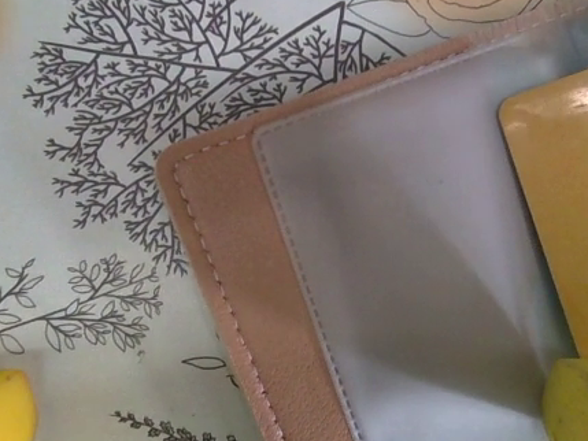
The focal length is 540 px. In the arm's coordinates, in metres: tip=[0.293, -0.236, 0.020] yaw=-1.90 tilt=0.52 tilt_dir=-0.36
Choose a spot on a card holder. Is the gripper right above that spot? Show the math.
Card holder: pixel (351, 219)
Where the gripper would land: (288, 389)
Gap right in the image ≈ 0.012 m
Gap up in the image ≈ 0.030 m
Image right, in the arm's axes = (cos(yaw), sin(yaw)) = (cos(-1.90), sin(-1.90)) = (-0.323, -0.946)
Image up, in the arm's axes = (-sin(yaw), cos(yaw)) = (0.946, -0.323)
Move = gap right × image right + gap up × image up = 0.012 × (-0.323, -0.946) + 0.030 × (0.946, -0.323) = (0.025, -0.021) m
New position = tip + move = (0.293, -0.236) + (0.025, -0.021) = (0.318, -0.257) m
Distance to move = √(0.025² + (-0.021)²) = 0.033 m
Lined up (within 0.02 m)? 0.033 ≥ 0.02, so no
